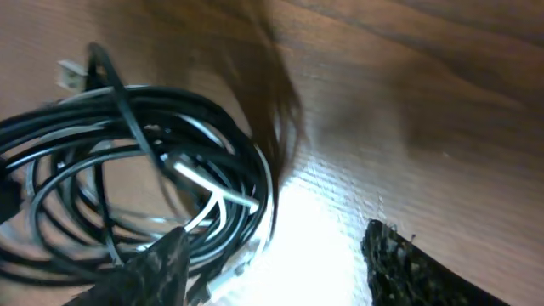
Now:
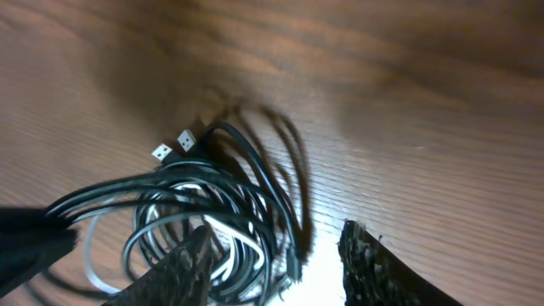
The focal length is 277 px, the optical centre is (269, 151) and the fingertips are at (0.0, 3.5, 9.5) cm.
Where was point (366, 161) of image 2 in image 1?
[374, 165]
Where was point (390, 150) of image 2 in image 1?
[406, 153]
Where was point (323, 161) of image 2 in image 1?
[321, 158]
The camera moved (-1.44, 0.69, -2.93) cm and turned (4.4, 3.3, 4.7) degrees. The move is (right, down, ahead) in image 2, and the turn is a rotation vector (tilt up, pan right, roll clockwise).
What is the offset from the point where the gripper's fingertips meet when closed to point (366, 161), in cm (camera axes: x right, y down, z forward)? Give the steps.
In image 1: (374, 165)
Lens distortion: small
Corrected for the turn = (374, 165) rotated by (-4.4, -3.3, -4.7) degrees = (358, 178)
Parallax in y = 178 - 161 = 17 px
Pixels from centre = 178 - 151 = 27 px
Depth = (focal length · move down - pixels from centre · move ahead) / parallax = (277 · 0.69 - 27 · (-2.93)) / 17 = (191.13 - (-79.11)) / 17 = 270.24 / 17 = 15.9 cm
Right of the camera = (x - centre x) · depth / focal length = (366 - 269) · 15.9 / 277 = 5.6 cm
Down from the camera = (y - centre y) · depth / focal length = (161 - 151) · 15.9 / 277 = 0.6 cm
Offset = (right, down, depth) - fingertips = (5.6, 0.6, 15.9) - (0.0, 3.5, 9.5) = (5.6, -2.9, 6.4) cm
Between the fingers? no
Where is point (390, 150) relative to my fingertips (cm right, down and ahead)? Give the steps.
In image 1: (406, 153)
Lens distortion: small
Corrected for the turn = (406, 153) rotated by (-4.4, -3.3, -4.7) degrees = (387, 164)
Parallax in y = 164 - 150 = 14 px
Pixels from centre = 164 - 151 = 13 px
Depth = (focal length · move down - pixels from centre · move ahead) / parallax = (277 · 0.69 - 13 · (-2.93)) / 14 = (191.13 - (-38.09)) / 14 = 229.22 / 14 = 16.4 cm
Right of the camera = (x - centre x) · depth / focal length = (390 - 269) · 16.4 / 277 = 7.2 cm
Down from the camera = (y - centre y) · depth / focal length = (150 - 151) · 16.4 / 277 = -0.1 cm
Offset = (right, down, depth) - fingertips = (7.2, -0.1, 16.4) - (0.0, 3.5, 9.5) = (7.2, -3.6, 6.9) cm
Between the fingers? no
